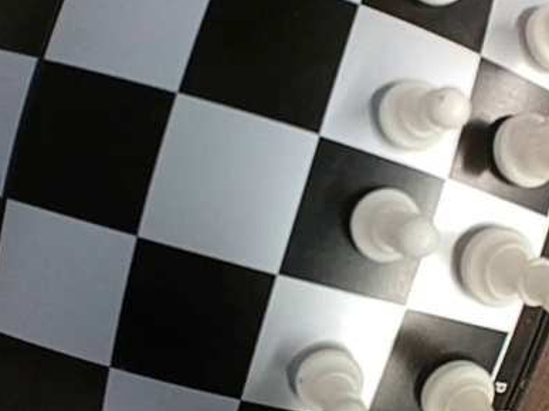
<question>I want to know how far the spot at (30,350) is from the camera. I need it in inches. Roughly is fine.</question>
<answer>4</answer>
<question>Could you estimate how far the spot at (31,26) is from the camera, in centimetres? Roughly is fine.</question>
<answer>9</answer>
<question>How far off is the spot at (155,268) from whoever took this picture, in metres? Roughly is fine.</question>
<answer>0.10</answer>
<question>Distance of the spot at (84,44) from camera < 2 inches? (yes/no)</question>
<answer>No</answer>
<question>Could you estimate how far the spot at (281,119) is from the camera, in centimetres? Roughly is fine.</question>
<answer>10</answer>
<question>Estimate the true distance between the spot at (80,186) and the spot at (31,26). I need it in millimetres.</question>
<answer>38</answer>
